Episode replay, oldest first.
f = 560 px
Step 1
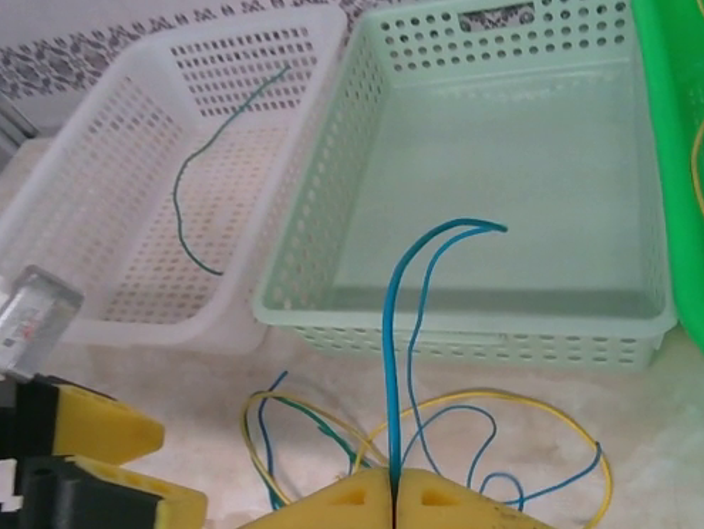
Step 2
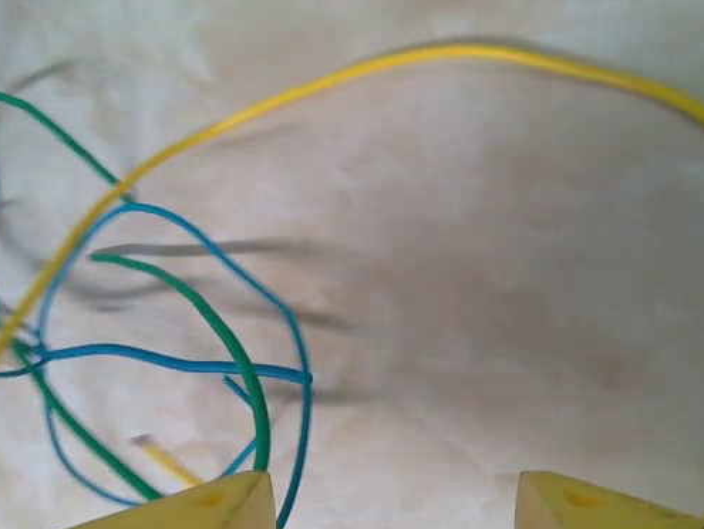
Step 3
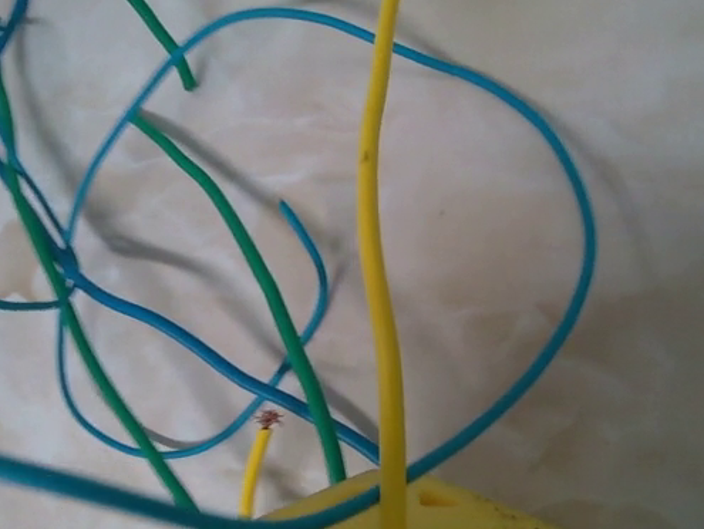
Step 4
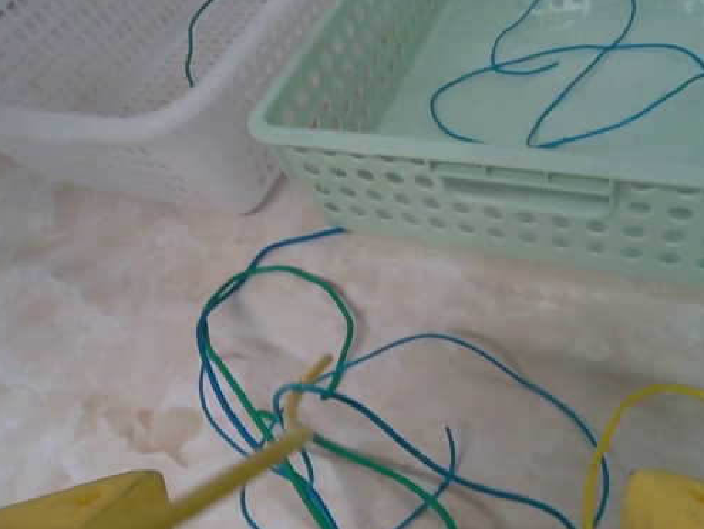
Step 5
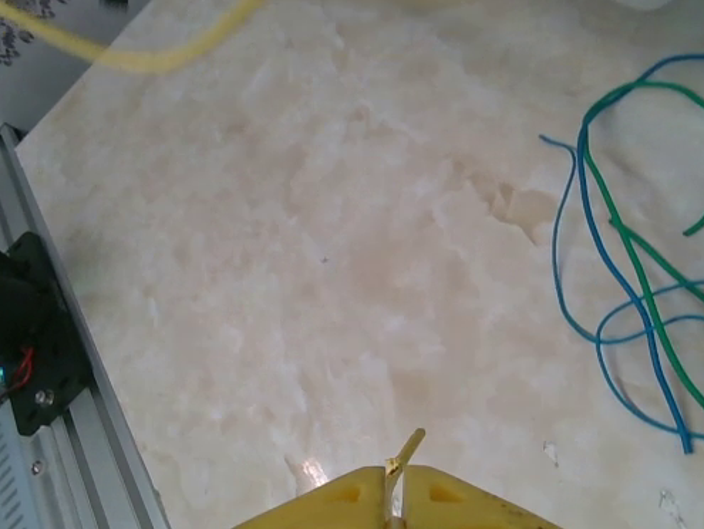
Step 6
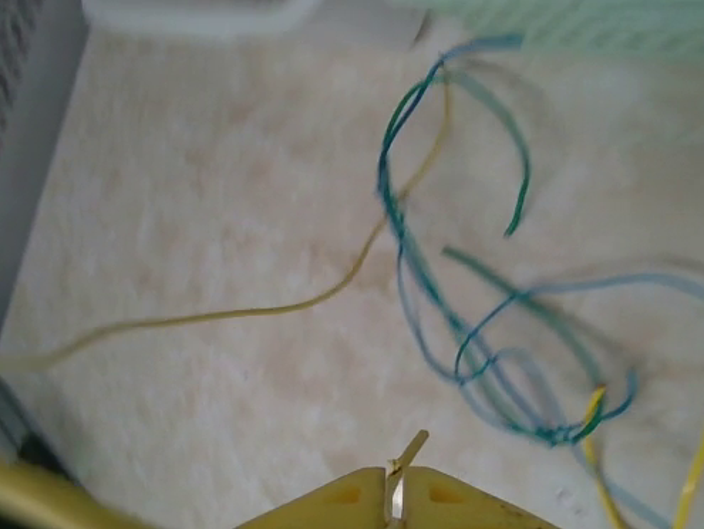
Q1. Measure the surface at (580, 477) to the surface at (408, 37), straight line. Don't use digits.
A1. twenty-five centimetres

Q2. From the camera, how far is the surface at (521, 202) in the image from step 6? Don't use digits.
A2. twenty-seven centimetres

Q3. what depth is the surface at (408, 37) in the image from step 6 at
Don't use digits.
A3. thirty-three centimetres

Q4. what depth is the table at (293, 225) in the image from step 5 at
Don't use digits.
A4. thirty-eight centimetres

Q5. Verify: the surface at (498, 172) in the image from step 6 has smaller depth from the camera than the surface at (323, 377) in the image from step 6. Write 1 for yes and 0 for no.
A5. 1

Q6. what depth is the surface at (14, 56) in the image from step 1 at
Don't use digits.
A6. seventy-four centimetres

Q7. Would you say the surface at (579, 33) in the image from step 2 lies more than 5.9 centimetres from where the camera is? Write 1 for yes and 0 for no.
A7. 1

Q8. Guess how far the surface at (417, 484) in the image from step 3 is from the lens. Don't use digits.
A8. eight centimetres

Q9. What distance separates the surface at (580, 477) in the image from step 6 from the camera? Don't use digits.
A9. twenty-three centimetres

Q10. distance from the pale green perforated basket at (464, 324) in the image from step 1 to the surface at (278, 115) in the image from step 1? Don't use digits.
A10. thirty-eight centimetres

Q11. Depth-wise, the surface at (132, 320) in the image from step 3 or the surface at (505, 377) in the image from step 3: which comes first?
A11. the surface at (505, 377) in the image from step 3

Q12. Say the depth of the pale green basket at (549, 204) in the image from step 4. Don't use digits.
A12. twenty-two centimetres

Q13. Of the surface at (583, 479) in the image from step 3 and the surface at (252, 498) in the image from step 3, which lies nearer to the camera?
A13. the surface at (583, 479) in the image from step 3

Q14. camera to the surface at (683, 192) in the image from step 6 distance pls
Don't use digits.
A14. twenty-three centimetres

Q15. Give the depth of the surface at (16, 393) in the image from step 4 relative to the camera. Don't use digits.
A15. thirty-two centimetres

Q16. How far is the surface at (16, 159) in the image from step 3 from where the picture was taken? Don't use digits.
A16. eighteen centimetres

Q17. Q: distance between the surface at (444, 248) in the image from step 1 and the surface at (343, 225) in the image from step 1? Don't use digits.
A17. nine centimetres

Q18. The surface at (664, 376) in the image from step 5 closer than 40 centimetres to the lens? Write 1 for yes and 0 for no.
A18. 1

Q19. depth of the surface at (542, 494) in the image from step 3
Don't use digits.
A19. nine centimetres

